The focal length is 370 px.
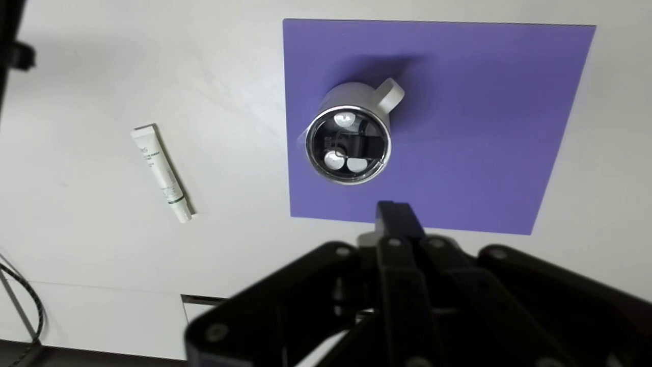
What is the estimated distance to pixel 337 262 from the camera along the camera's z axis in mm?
114

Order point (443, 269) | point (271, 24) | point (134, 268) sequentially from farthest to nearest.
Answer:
1. point (134, 268)
2. point (271, 24)
3. point (443, 269)

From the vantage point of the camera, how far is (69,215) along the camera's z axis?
1.909ft

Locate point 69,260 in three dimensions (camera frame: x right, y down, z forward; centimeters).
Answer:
(-43.6, 12.5, 62.9)

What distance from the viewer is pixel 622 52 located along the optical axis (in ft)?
1.267

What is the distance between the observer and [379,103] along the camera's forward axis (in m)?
0.359

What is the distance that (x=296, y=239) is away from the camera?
0.554 m

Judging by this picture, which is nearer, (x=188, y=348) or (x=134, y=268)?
(x=188, y=348)

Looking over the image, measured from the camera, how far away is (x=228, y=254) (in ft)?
1.913

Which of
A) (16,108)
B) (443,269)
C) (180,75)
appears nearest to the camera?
(443,269)

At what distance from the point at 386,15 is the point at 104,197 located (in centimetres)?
46.9

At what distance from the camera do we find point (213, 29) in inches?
16.72

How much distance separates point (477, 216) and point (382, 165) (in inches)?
7.81

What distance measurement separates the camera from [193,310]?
0.654 meters

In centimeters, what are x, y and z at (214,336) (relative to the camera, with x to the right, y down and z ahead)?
(-2.5, 3.4, 8.4)

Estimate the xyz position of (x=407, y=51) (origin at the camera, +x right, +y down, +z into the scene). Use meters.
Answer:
(0.087, -0.147, 0.410)

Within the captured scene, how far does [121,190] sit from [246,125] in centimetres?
22.7

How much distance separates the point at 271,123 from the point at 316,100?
6.6 cm

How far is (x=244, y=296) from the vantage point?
98 mm

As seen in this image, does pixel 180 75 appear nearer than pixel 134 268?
Yes

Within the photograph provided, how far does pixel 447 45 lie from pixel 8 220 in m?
0.702

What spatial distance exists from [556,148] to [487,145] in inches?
3.07

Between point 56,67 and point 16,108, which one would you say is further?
point 16,108
